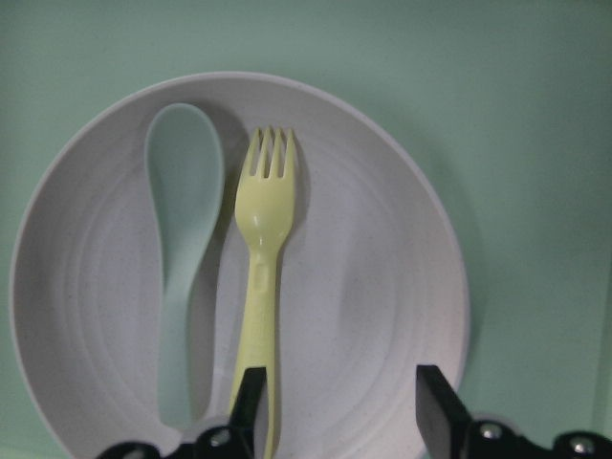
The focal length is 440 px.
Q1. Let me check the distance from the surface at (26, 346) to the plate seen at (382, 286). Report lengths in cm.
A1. Approximately 16.2 cm.

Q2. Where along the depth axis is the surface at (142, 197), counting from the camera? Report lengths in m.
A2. Roughly 0.212 m from the viewpoint.

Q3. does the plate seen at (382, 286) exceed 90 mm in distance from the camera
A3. yes

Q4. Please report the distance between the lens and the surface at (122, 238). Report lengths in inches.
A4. Maybe 8.4 in.

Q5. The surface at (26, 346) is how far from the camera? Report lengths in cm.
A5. Close to 19.8 cm.

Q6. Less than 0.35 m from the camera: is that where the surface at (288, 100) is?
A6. yes

